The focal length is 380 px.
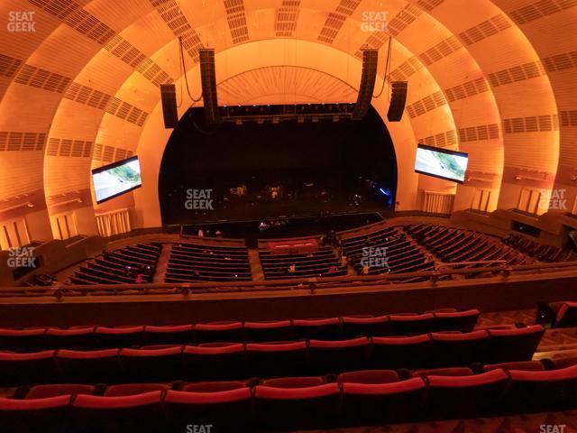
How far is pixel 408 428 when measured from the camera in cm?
345

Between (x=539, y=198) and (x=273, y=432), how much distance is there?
15.7m

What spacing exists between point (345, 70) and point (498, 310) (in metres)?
14.6

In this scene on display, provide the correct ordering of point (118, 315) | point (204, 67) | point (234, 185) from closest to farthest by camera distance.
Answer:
point (118, 315)
point (204, 67)
point (234, 185)

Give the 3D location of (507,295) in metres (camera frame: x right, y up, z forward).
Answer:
(3.14, -1.13, 5.53)

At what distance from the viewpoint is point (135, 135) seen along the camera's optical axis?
56.8ft

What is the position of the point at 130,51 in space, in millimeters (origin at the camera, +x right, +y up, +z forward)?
(-5722, 5950, 13922)

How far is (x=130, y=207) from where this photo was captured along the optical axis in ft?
60.1

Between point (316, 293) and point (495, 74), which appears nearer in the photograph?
point (316, 293)

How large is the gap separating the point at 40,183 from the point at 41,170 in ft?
1.40

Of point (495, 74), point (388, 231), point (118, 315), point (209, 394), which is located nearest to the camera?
point (209, 394)

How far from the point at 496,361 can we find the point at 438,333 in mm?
740

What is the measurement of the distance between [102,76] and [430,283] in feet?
45.2

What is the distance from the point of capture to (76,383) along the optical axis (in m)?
4.14

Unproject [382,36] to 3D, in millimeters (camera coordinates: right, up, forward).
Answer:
(3887, 7420, 15883)

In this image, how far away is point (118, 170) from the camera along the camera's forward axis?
15508 millimetres

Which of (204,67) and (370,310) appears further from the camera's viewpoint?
(204,67)

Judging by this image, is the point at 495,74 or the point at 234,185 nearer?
the point at 495,74

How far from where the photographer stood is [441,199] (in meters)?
19.9

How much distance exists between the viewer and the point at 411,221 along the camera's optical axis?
1908 cm

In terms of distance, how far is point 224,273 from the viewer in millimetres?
12445

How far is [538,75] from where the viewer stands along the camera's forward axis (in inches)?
532

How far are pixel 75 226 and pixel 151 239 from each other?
306cm
